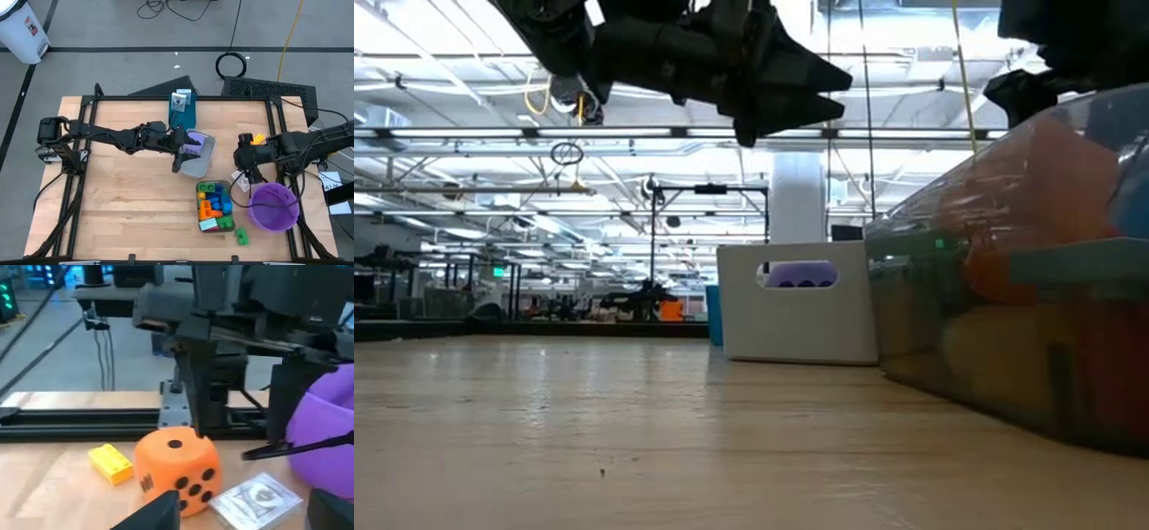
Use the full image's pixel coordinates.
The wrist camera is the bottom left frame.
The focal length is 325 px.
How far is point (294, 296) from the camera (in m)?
0.19
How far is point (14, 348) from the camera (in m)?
3.32
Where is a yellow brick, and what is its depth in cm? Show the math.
Location: (111, 463)
Edges: (100, 474), (121, 453)
Size in pixels = sqrt((121 - 100)**2 + (474 - 453)**2) = 30 px
Actual size ~ 3.9 cm
Distance = focal length * actual size / size in pixels = 325 * 3.9 / 30 = 42.2 cm
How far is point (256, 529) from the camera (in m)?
0.34
